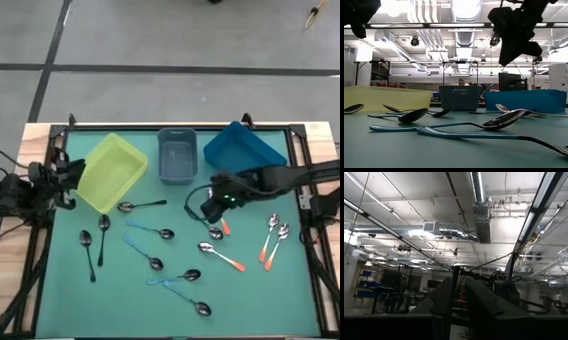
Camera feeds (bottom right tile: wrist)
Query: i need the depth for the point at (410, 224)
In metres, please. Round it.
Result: The camera is 4.26 m from the point at (410, 224).
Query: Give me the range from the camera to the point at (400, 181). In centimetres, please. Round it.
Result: Estimated at 275 cm.
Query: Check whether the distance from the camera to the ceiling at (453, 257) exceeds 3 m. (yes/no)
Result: yes
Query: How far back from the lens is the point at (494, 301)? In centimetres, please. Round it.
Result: I'd say 7 cm.
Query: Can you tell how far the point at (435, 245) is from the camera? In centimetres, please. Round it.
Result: Approximately 557 cm.
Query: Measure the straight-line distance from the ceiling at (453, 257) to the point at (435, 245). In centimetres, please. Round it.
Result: Just about 95 cm.
